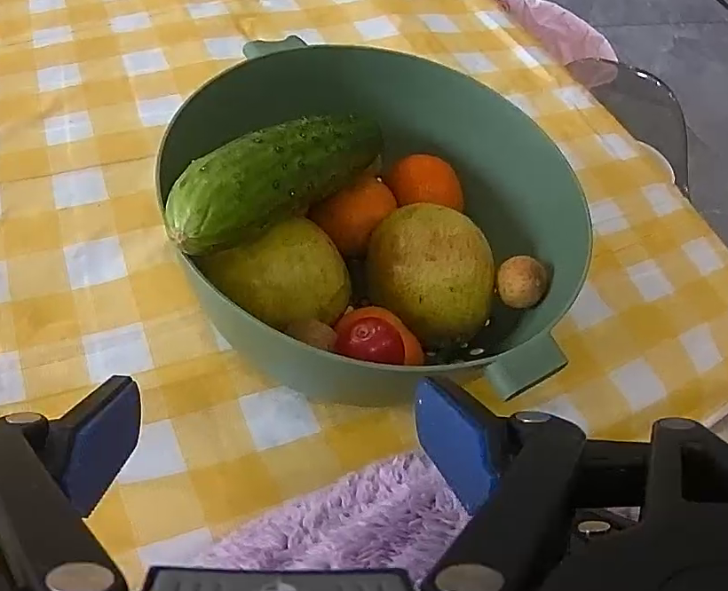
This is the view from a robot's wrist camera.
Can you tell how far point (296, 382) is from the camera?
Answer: Around 0.262 meters.
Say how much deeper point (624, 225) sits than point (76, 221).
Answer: Around 0.082 meters.
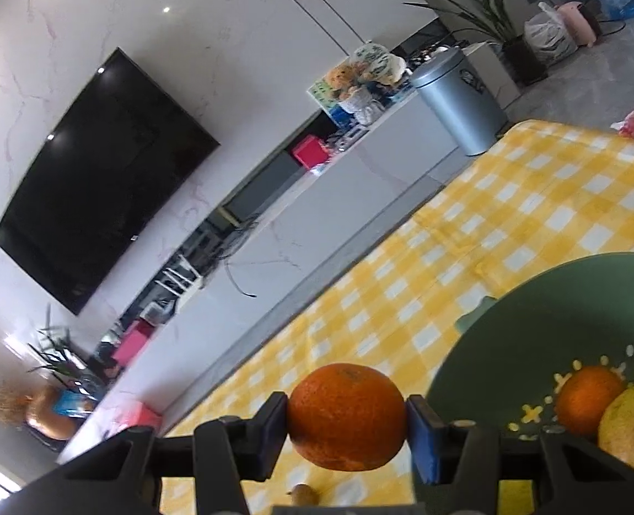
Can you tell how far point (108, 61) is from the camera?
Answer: Around 1.562 meters.
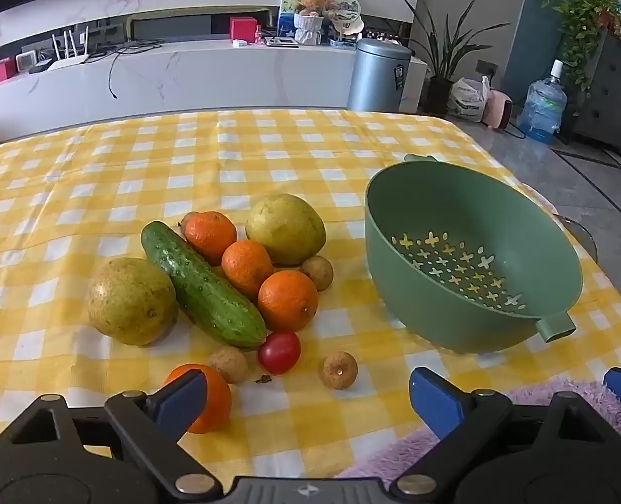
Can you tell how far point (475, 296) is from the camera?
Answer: Around 0.333 meters.
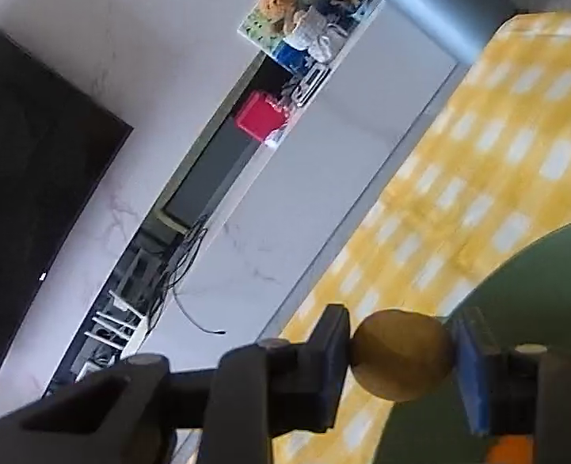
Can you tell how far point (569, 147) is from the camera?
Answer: Around 0.381 meters.
